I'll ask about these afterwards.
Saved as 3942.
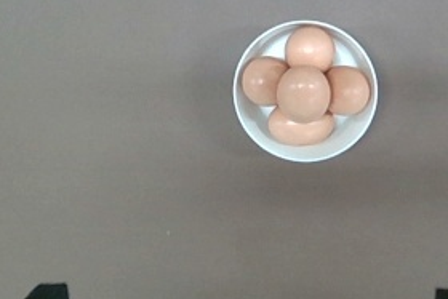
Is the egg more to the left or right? right
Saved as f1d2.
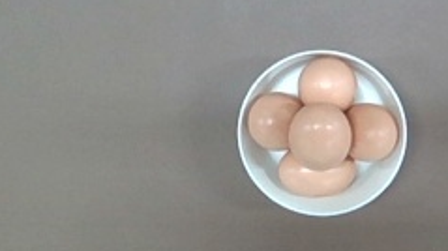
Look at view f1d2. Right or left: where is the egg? right
